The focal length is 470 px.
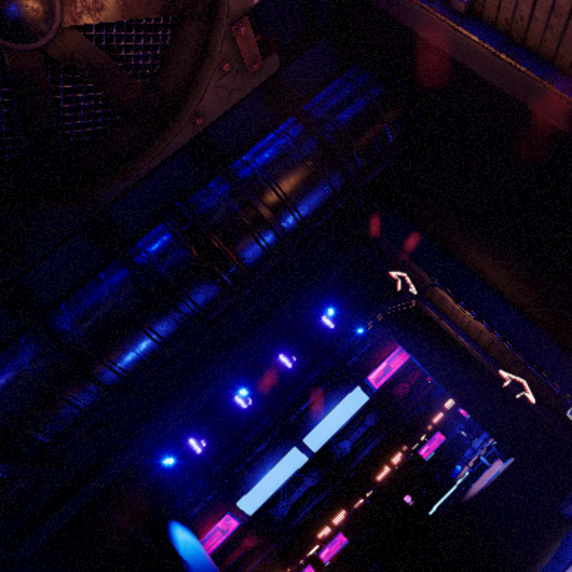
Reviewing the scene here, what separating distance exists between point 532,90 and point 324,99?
13.1 ft

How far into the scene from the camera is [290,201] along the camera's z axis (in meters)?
7.55

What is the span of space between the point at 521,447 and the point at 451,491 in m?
16.9

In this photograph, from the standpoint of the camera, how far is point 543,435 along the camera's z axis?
1541 cm

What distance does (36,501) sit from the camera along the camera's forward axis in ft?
41.7

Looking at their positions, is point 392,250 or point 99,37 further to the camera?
point 392,250

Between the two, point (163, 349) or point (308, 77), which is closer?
point (163, 349)

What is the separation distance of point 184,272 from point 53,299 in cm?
236

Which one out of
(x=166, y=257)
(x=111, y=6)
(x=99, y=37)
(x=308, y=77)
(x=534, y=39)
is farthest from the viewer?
(x=308, y=77)

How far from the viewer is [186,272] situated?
734 centimetres

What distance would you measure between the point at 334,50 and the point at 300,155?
2.11m

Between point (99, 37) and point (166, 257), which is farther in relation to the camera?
point (166, 257)

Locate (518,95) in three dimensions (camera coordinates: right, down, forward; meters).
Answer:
(2.40, -1.96, 4.64)

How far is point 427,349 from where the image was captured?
20.2 m

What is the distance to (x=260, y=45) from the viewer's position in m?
6.38

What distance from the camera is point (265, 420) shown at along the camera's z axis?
92.5 feet

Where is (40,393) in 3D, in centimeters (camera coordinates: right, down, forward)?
(-337, 153, 713)

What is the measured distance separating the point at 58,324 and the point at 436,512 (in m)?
32.4

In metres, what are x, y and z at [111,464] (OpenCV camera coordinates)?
(-4.60, 4.87, 13.42)

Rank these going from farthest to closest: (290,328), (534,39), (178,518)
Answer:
(290,328) > (178,518) > (534,39)

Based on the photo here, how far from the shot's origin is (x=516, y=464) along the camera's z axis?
2061 centimetres

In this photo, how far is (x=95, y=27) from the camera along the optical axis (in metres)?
5.27

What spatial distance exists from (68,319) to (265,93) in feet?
14.9
